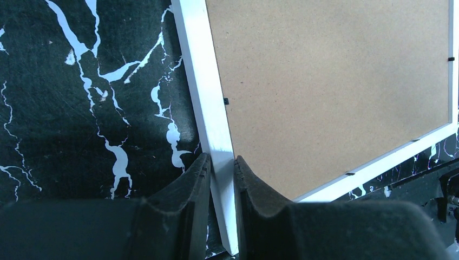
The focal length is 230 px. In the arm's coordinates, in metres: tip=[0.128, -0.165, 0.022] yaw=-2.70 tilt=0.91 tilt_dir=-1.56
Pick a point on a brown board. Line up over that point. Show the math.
Brown board: at (333, 66)
Spot straight below the gripper: (221, 160)
Error right in the image: about 0.102 m
Error up in the image: about 0.068 m
Image right, in the arm's axes = (cos(yaw), sin(yaw)) = (cos(-2.70), sin(-2.70)) = (-0.904, -0.427)
Image up, in the arm's axes = (-sin(yaw), cos(yaw)) = (0.427, -0.904)
Move = error right * image right + error up * image up = 0.102 * (-0.904, -0.427) + 0.068 * (0.427, -0.904) = (-0.063, -0.105) m
New position = tip + move = (0.128, -0.165) + (-0.063, -0.105) = (0.065, -0.270) m
Distance to move = sqrt((-0.063)^2 + (-0.105)^2) = 0.122 m
Lined up to begin with (within 0.02 m)? 0.122 >= 0.02, so no
